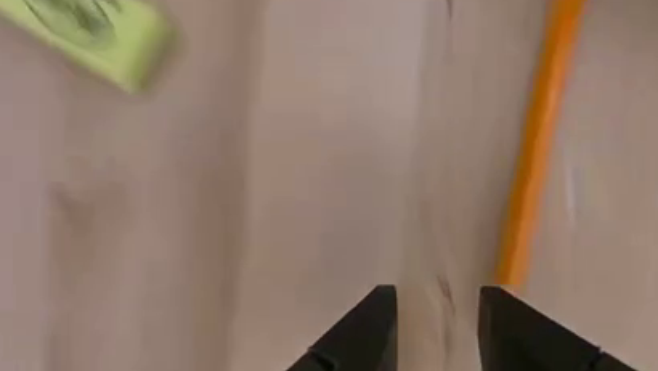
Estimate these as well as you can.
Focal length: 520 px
* **direct distance point (613, 273)–the yellow eraser at pixel (74, 8) (centimetres):** 15.1
* **distance camera to the yellow eraser at pixel (74, 8) (centimetres):** 14.0
* **point (432, 322) distance from lens (centimetres):** 13.0
* **proximity winner point (395, 153) vs point (540, 338):** point (540, 338)
* **the orange pencil at pixel (543, 101) depth (from camera) (centimetres):** 12.4
* **point (64, 281) z-depth (centimetres):** 14.3
* **Euclidean distance the orange pencil at pixel (543, 101) to point (337, 142) (centimetres):** 5.2
* **sensor-to-point (613, 273) distance (centimetres):** 12.4
